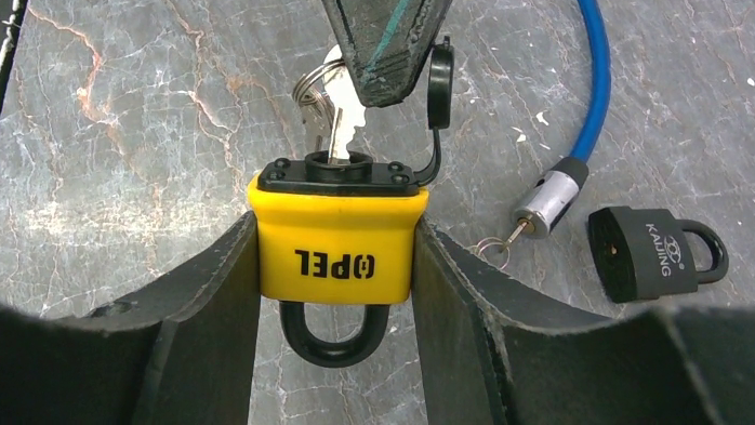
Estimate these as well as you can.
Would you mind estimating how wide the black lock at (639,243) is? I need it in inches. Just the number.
2.0

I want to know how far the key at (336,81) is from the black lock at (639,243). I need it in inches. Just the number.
9.3

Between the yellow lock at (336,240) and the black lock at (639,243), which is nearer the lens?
yellow lock

